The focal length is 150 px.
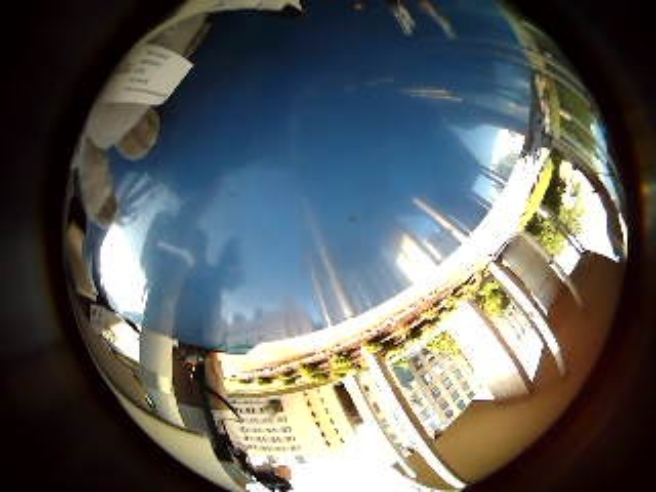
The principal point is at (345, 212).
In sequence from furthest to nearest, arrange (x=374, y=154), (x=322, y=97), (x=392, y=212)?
(x=392, y=212) > (x=374, y=154) > (x=322, y=97)

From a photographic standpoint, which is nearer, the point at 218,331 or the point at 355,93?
the point at 355,93

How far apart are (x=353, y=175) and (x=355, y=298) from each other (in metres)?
0.198

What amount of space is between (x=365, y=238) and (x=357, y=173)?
0.068 meters

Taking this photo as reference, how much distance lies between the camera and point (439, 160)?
123mm

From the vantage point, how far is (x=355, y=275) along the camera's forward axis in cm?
18.5

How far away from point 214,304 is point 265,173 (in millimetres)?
157

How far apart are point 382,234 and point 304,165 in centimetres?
10.3

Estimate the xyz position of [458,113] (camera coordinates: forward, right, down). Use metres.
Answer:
(0.096, 0.103, -0.101)

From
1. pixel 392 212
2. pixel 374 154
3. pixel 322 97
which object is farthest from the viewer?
pixel 392 212

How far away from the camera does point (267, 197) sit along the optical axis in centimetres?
8.9

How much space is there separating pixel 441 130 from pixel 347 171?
3.64 inches

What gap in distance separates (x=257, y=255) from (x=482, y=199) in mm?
353

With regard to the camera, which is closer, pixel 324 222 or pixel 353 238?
pixel 324 222

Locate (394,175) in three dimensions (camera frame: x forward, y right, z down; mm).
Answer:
(115, 41, -41)

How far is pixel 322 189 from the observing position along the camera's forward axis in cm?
10.0

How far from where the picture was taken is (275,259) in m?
0.120

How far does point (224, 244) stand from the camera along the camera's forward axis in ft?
0.308

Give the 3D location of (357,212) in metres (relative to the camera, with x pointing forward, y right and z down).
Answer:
(0.124, 0.012, -0.012)

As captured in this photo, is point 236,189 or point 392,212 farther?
point 392,212

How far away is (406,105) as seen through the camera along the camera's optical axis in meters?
0.082

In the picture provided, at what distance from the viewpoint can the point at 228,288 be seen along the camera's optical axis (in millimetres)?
119

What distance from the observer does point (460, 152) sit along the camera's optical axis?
12.6 centimetres
